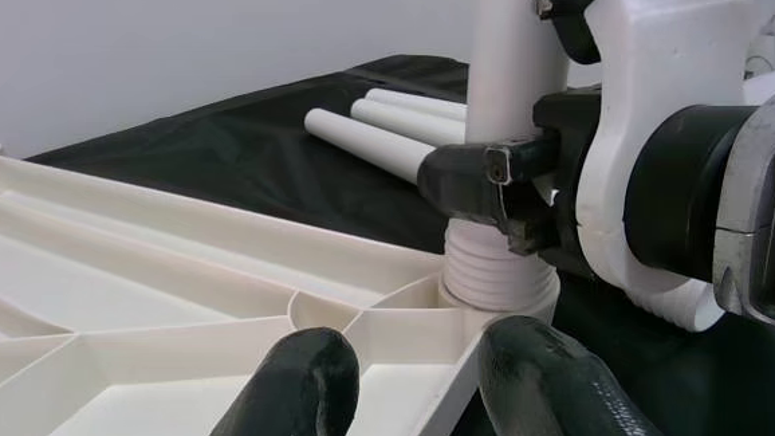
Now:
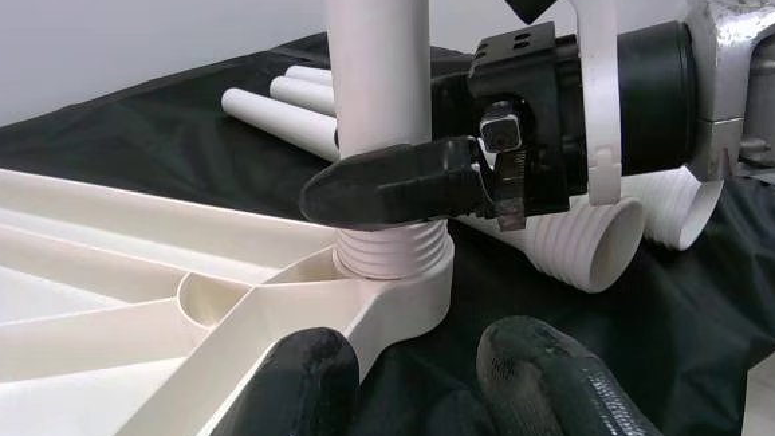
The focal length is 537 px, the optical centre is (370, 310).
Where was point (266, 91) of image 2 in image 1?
[348, 113]
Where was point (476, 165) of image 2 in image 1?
moved
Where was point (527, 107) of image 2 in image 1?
moved
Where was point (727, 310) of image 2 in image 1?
out of view
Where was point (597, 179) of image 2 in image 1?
moved
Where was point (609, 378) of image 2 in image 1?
on the gripper
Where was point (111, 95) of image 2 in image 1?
[197, 111]
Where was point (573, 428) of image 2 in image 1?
on the gripper
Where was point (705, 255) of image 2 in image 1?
out of view
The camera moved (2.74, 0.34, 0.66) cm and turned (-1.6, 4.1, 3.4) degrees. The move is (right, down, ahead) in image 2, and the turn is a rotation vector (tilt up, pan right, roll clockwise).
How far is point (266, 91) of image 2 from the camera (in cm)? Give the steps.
In image 1: (348, 113)
Lens distortion: small
With the camera's turn undone = (348, 113) rotated by (1.6, -4.1, -3.4) degrees = (297, 97)
Shift in x = 297 - 266 = 31 px
Pixels from centre = 297 - 370 = -73 px
Depth = (focal length * move right - pixels from centre * move ahead) / shift = (537 * 2.74 - (-73) * 0.66) / 31 = (1471.38 - (-48.18)) / 31 = 1519.56 / 31 = 49.0 cm
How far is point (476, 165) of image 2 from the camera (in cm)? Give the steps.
In image 1: it moved, so can't triangulate
Depth ~ 16.6 cm
